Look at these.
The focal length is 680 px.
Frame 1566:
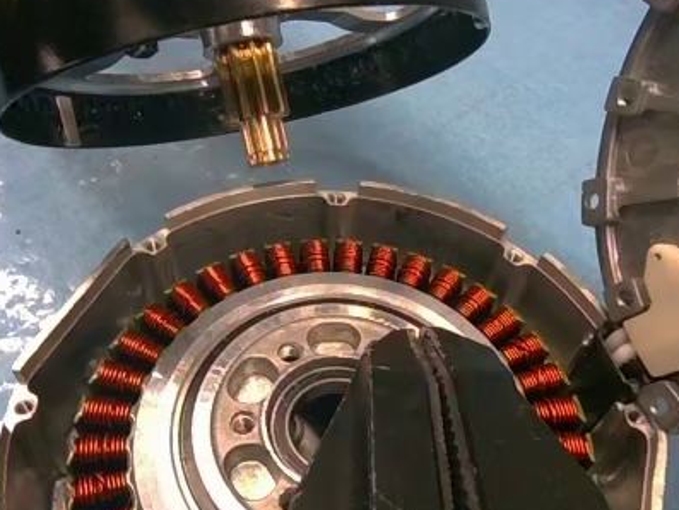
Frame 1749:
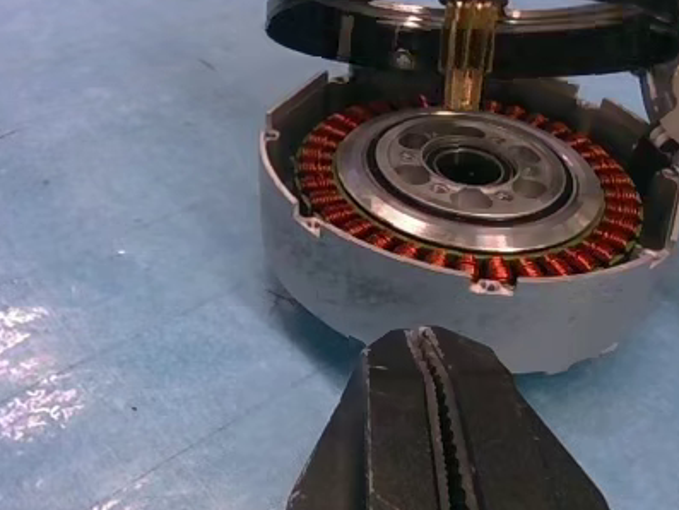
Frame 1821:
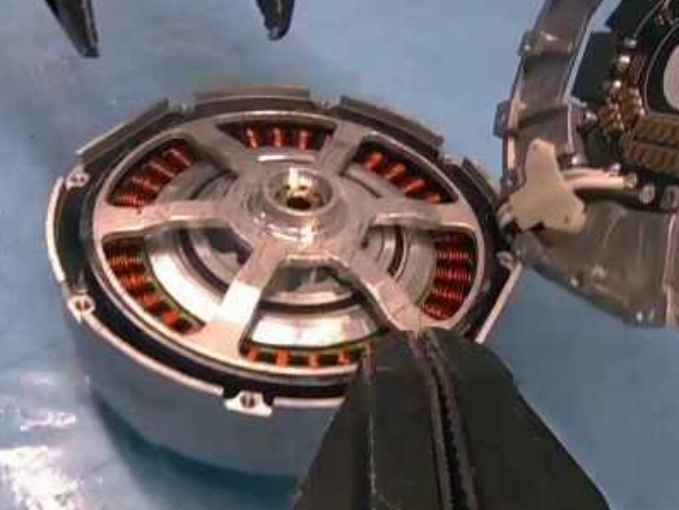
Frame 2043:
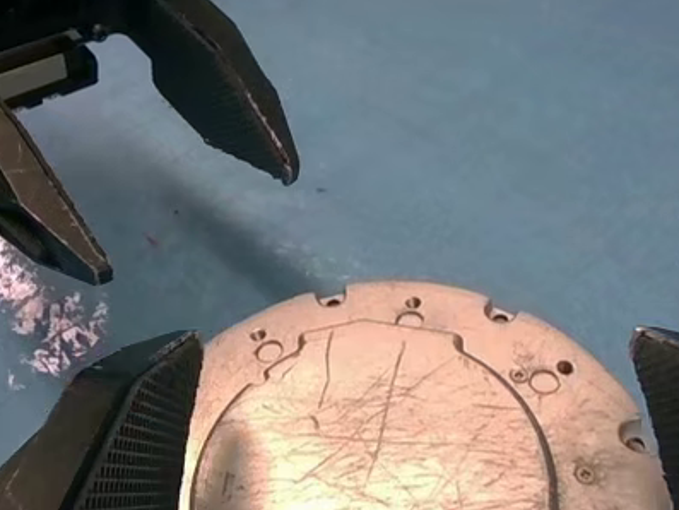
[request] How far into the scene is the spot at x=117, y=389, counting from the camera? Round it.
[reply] around 0.08 m
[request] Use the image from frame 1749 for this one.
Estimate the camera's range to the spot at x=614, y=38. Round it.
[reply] around 0.15 m
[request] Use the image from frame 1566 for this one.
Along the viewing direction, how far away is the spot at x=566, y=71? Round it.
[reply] around 0.21 m
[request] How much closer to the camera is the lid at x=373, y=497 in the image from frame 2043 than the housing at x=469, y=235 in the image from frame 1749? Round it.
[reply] 0.03 m
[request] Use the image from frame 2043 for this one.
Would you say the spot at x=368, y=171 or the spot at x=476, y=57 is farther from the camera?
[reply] the spot at x=476, y=57
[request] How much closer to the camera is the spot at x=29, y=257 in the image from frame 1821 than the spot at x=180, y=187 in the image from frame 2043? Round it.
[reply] 0.08 m
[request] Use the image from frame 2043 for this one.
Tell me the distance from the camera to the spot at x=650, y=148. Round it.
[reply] around 0.24 m
